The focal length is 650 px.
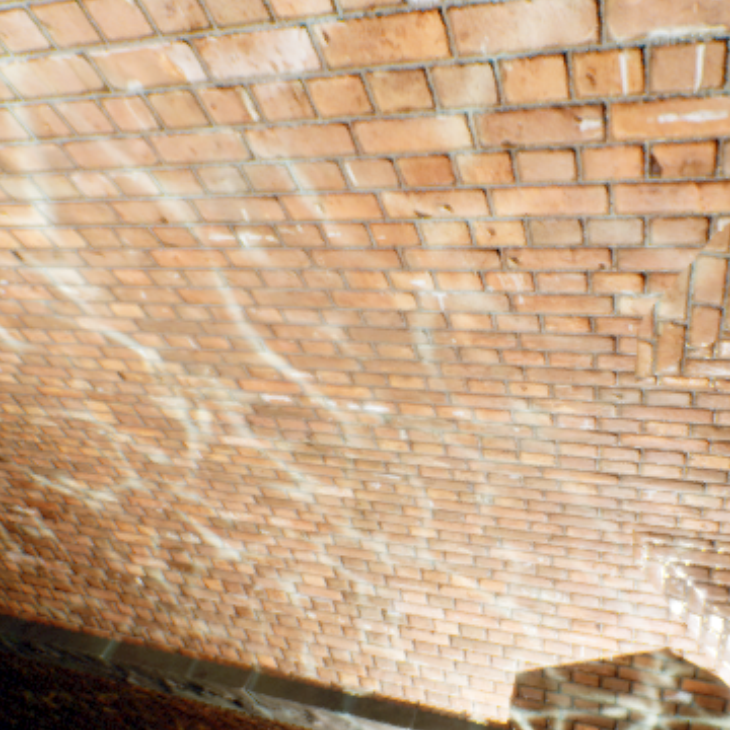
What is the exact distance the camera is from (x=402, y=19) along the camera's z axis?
145 cm

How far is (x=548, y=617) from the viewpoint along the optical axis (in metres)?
3.04

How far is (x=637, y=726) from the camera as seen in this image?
3.17 meters

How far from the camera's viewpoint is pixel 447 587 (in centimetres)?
325

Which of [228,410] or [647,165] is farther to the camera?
[228,410]

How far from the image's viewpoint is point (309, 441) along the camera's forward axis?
9.67 ft

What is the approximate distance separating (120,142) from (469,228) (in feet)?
3.32

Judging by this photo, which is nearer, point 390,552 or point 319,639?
point 390,552

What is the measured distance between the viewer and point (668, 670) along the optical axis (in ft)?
9.43

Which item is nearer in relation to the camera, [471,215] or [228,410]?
[471,215]

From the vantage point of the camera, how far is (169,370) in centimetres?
297

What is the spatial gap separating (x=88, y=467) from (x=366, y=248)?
103 inches

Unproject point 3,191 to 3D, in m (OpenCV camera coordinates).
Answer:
(-1.14, -0.54, 2.44)

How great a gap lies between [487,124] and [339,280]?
2.54 feet

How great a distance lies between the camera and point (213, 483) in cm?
352

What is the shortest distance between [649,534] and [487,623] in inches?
46.9

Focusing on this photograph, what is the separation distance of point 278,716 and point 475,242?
4.18m

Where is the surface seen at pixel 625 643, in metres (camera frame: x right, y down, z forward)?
(1.29, 1.38, 2.91)

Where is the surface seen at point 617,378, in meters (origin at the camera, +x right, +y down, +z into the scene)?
(0.83, 0.04, 2.02)

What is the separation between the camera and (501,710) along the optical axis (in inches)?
142

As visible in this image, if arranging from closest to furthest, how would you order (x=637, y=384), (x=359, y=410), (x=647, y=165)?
(x=647, y=165), (x=637, y=384), (x=359, y=410)

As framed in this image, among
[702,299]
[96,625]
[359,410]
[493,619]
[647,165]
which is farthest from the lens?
[96,625]

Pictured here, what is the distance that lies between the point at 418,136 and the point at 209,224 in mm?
818
